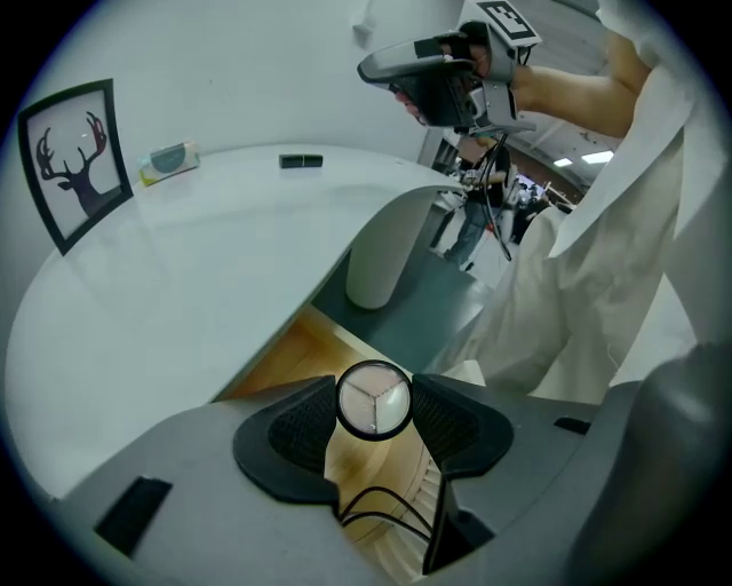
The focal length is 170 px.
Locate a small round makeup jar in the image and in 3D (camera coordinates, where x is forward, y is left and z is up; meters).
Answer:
[373, 400], at (0.092, -0.002, -0.063)

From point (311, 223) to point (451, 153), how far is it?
2057 millimetres

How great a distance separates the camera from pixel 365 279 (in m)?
0.858

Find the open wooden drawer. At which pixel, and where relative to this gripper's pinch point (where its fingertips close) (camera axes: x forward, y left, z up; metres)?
(280, 364), offset (0.145, 0.155, -0.066)

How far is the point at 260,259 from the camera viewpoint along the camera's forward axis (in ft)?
0.298

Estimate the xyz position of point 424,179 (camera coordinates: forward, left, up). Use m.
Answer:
(0.398, -0.144, 0.300)

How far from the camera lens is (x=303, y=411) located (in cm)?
6.2

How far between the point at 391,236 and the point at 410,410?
65.1cm

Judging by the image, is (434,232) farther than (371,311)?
Yes

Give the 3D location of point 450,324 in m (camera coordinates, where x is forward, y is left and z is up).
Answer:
(1.068, -0.523, -0.211)

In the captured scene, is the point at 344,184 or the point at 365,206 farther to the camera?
the point at 344,184

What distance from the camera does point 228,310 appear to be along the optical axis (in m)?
0.066

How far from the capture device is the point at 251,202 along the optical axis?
13.6 cm

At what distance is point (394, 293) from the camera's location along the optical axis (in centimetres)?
114.3

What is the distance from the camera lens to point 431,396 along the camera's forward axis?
0.243 ft

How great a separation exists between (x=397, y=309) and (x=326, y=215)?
96.0cm

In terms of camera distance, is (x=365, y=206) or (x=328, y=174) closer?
(x=365, y=206)

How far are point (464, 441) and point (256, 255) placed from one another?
138mm

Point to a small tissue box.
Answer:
(168, 160)

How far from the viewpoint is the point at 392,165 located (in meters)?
0.450
